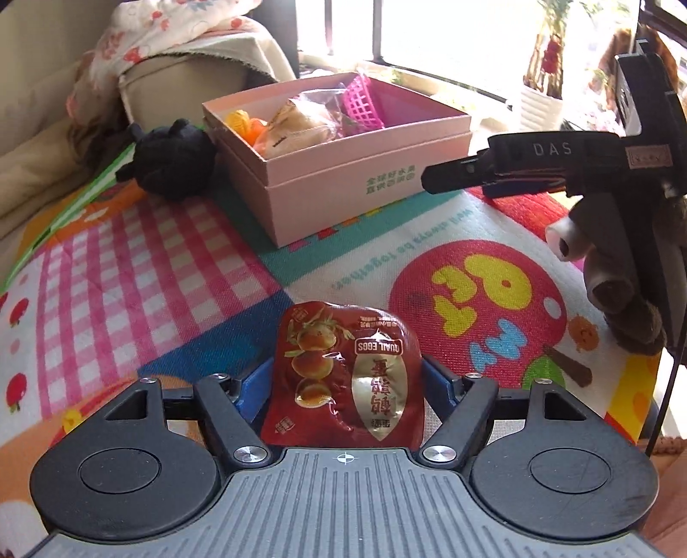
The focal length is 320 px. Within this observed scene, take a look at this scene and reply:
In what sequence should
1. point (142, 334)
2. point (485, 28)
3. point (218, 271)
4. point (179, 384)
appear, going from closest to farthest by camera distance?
point (179, 384) → point (142, 334) → point (218, 271) → point (485, 28)

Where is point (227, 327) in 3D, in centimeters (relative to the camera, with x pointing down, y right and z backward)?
(2.6, -6.9, -18.1)

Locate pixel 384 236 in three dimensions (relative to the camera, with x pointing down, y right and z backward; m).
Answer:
(-0.034, 0.029, -0.232)

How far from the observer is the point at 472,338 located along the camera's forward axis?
6.81 inches

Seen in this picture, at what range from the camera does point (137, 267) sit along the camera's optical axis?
21.4 centimetres

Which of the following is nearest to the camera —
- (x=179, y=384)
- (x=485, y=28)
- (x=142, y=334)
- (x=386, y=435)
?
(x=386, y=435)

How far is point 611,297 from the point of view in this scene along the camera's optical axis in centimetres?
14.4

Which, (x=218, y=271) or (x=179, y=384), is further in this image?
(x=218, y=271)

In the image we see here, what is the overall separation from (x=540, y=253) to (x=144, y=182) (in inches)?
13.18

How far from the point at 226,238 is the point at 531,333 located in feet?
0.734

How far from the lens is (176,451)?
0.056m

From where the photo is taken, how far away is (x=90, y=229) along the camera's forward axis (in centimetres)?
24.9

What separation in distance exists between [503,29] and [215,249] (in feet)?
7.721

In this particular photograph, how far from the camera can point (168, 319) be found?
18.4 centimetres

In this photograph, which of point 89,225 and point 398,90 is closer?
point 89,225

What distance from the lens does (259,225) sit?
0.796 ft

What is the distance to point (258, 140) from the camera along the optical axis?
0.235 meters

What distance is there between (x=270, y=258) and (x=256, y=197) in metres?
0.044

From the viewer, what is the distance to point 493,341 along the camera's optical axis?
17.0 centimetres

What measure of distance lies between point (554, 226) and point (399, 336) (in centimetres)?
14.9

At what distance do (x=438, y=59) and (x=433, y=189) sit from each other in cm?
249.5

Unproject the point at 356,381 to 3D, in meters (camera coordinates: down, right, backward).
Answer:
(0.036, 0.004, -0.116)

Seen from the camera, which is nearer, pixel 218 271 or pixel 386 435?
pixel 386 435
